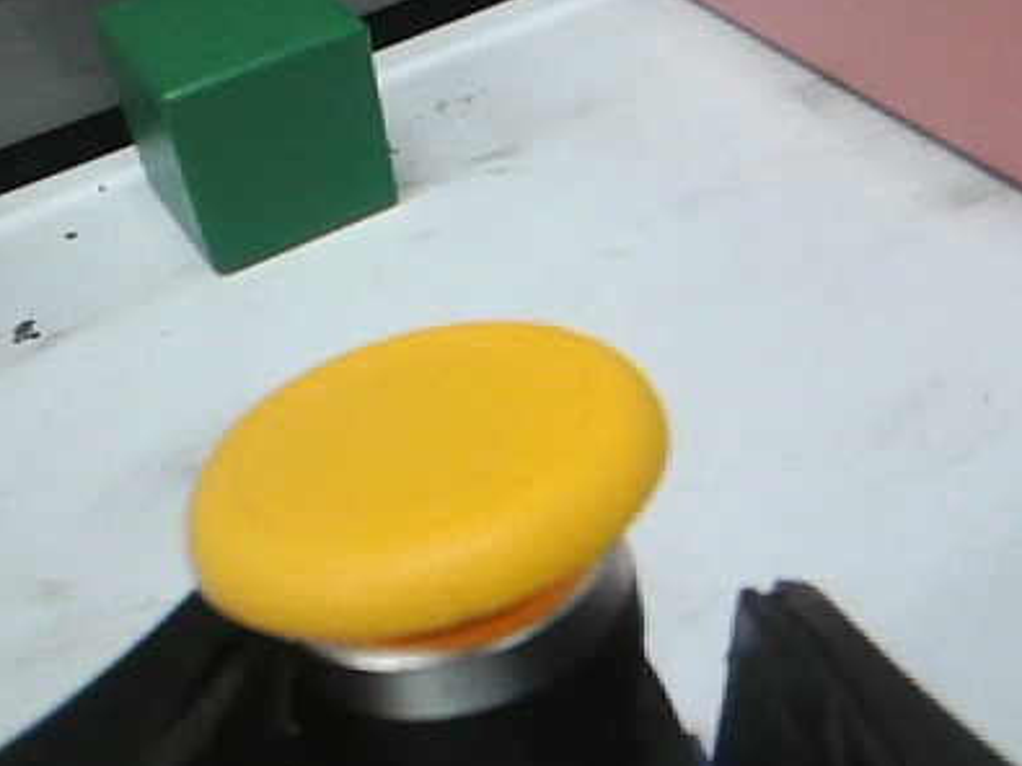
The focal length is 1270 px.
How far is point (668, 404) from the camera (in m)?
0.259
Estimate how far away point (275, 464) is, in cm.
10.5
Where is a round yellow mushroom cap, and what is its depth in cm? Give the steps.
Pixel: (420, 487)
Endpoints: (192, 543), (663, 422)
Apparent size = sqrt((663 - 192)**2 + (543 - 422)**2) = 486 px
Actual size ~ 3.9 cm
Distance from the camera = focal length * actual size / apparent size = 1270 * 3.9 / 486 = 10.2 cm
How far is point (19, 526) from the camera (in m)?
0.247
